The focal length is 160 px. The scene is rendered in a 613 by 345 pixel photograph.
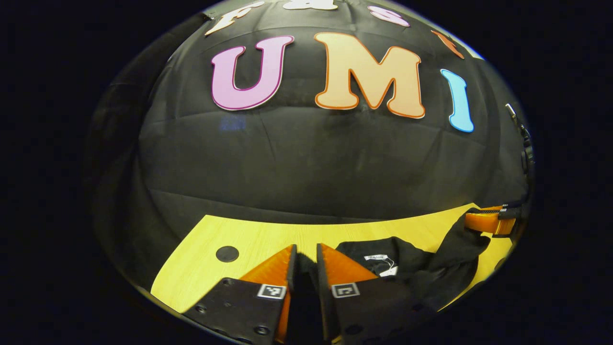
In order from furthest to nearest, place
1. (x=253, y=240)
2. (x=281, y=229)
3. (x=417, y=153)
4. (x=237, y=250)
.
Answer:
(x=417, y=153)
(x=281, y=229)
(x=253, y=240)
(x=237, y=250)

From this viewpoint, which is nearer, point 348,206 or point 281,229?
point 281,229

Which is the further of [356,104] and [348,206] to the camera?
[348,206]

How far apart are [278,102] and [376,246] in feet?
1.496

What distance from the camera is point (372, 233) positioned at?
1.070 ft

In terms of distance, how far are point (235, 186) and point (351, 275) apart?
0.420 m

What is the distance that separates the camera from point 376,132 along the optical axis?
355 mm

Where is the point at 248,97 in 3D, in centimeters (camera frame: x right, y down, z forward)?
(-16.0, -24.2, 34.7)

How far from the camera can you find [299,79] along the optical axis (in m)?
0.319

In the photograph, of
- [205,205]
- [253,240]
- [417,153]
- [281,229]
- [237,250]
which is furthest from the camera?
[205,205]

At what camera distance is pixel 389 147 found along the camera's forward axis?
0.366 meters

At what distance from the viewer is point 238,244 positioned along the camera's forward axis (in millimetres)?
255

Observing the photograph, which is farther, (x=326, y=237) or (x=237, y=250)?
(x=326, y=237)

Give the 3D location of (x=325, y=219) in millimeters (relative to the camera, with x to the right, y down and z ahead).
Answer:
(58, 156, 441)

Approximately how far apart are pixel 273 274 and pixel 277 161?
340 millimetres

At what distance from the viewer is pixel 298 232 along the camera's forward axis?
319 mm

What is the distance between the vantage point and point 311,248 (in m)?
0.269

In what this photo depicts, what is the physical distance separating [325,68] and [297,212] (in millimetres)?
466

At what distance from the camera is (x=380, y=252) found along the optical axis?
9.59 inches

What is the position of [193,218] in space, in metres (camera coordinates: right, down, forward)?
(-0.442, 0.195, 0.449)

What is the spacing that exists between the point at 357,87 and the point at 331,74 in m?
0.076

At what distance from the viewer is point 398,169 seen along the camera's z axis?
385 mm

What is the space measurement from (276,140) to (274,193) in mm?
166
